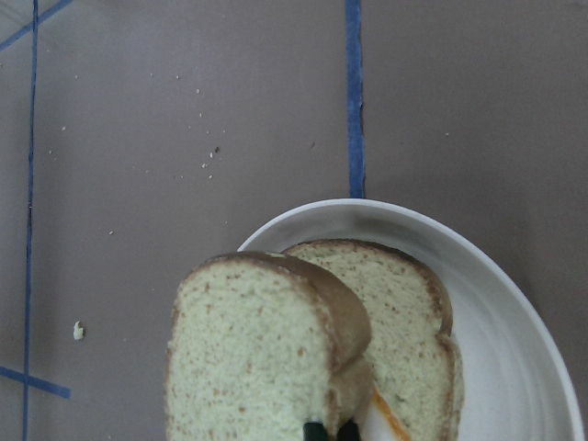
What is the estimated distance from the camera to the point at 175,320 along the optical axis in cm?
17.6

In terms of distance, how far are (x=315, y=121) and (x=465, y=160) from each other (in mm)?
92

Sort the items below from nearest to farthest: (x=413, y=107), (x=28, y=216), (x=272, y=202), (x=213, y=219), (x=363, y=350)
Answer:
1. (x=363, y=350)
2. (x=413, y=107)
3. (x=272, y=202)
4. (x=213, y=219)
5. (x=28, y=216)

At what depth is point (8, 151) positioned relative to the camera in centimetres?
51.3

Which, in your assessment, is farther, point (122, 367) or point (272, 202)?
point (122, 367)

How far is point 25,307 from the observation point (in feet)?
1.520

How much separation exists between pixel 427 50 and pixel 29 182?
1.461 feet

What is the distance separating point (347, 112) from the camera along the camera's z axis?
0.245 meters

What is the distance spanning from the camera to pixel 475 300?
0.189 meters

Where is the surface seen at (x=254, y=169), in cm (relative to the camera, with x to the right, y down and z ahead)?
(-2.7, -3.3, 28.3)

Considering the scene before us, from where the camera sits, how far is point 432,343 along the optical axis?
0.187 metres

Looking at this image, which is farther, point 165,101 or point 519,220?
point 165,101

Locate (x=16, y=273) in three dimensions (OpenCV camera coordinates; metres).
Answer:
(-0.316, 0.061, 0.481)

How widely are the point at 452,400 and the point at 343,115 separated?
15.7 cm

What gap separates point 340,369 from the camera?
5.39 inches

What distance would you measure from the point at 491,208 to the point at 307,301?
110mm

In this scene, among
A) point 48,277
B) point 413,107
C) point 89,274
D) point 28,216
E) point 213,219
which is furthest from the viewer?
point 28,216

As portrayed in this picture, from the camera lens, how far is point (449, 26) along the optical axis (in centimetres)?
21.4

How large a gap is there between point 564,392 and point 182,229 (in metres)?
0.254

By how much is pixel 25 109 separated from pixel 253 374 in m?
0.490

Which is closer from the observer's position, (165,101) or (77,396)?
(165,101)

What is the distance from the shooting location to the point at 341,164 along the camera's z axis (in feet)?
0.805

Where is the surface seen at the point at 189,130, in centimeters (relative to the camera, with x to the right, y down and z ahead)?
(-8.0, -6.8, 32.3)
